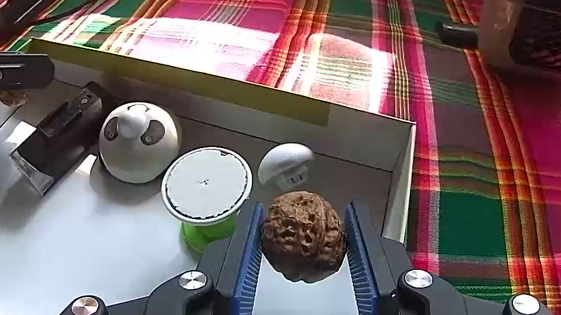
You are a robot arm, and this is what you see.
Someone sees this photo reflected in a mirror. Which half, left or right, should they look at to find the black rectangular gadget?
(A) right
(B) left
A
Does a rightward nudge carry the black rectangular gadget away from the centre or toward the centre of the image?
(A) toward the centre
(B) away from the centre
A
